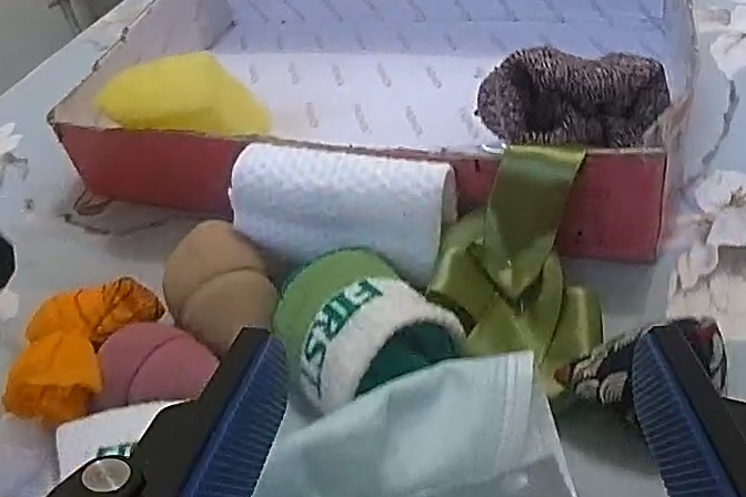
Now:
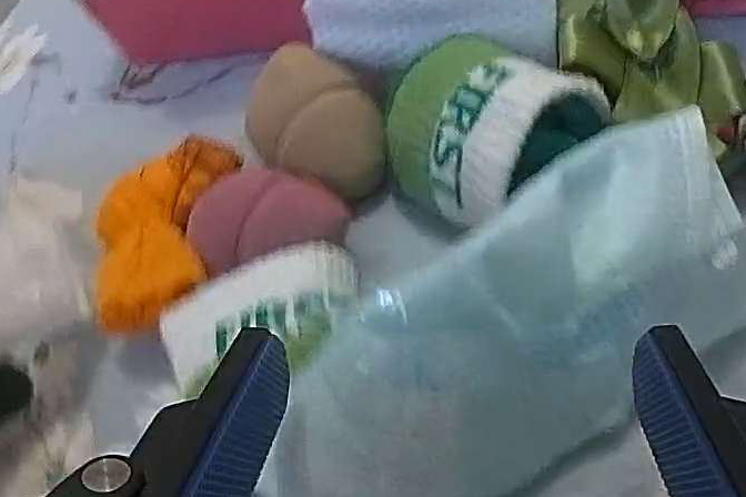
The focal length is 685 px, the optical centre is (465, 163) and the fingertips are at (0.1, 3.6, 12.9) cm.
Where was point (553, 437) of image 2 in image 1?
out of view
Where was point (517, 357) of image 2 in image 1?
out of view
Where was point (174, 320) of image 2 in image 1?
[67, 429]
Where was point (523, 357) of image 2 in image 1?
out of view
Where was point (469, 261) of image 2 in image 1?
[290, 452]
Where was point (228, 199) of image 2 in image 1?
[137, 338]
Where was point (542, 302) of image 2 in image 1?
[351, 496]
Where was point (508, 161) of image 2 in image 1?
[359, 370]
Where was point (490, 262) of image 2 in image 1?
[307, 457]
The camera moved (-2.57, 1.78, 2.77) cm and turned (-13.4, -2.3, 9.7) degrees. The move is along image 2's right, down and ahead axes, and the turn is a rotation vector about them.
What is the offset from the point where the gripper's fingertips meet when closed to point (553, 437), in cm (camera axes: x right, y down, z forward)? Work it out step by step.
Same point in image 1: out of view, so can't triangulate
Estimated depth ≈ 14.1 cm
Right of the camera ≈ 1.9 cm
Down from the camera ≈ 6.0 cm
Offset = (right, down, depth) - fingertips = (1.9, 6.0, 14.1) - (0.1, 3.6, 12.9) = (1.8, 2.4, 1.2) cm
Would closing now pinch that exact spot? no
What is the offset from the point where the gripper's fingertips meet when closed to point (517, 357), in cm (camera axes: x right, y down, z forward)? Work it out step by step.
Same point in image 1: out of view, so can't triangulate
Estimated depth ≈ 13.2 cm
Right of the camera ≈ 1.0 cm
Down from the camera ≈ 3.9 cm
Offset = (right, down, depth) - fingertips = (1.0, 3.9, 13.2) - (0.1, 3.6, 12.9) = (0.9, 0.3, 0.3) cm
Would closing now pinch that exact spot? yes
